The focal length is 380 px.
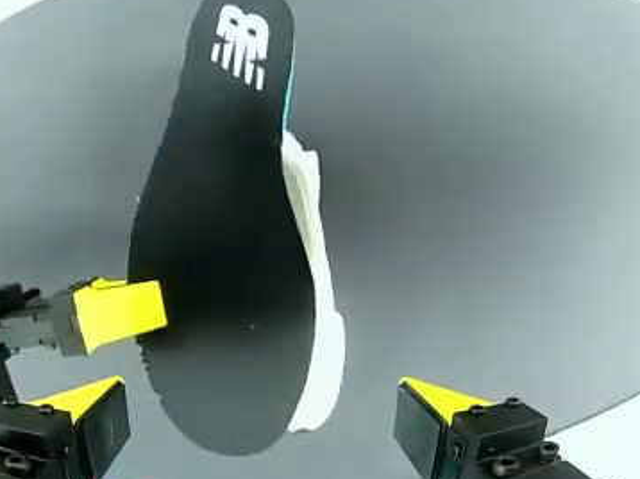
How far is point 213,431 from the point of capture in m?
0.17

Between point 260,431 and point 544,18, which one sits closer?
point 260,431

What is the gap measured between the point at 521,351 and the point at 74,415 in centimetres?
46.4

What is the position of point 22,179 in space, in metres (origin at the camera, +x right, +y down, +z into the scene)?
(-0.362, -0.076, 0.354)

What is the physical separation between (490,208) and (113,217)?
0.42 meters

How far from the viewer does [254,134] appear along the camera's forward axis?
0.18 m

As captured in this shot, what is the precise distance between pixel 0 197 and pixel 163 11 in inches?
12.37

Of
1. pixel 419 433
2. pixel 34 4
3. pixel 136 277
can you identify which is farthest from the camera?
pixel 34 4

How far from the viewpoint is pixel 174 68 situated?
0.36 metres

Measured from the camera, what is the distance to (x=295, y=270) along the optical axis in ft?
0.57

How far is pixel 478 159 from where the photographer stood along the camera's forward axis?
0.39 metres

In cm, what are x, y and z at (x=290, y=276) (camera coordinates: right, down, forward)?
(-1.4, 1.7, 17.5)

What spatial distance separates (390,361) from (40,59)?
56.9 centimetres

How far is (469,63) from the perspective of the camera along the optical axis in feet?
1.26

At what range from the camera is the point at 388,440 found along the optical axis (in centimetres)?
39.9

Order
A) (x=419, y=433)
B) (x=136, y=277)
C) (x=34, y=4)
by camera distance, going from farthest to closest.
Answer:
(x=34, y=4), (x=136, y=277), (x=419, y=433)

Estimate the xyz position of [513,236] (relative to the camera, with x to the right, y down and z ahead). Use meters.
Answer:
(0.225, -0.003, 0.396)

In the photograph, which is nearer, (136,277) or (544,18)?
(136,277)

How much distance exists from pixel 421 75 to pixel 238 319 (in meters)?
0.34

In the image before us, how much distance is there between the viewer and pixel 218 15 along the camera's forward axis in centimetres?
18.1

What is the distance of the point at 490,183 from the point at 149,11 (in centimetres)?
44.1

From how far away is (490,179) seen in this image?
1.282ft

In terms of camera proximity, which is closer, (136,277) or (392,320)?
(136,277)
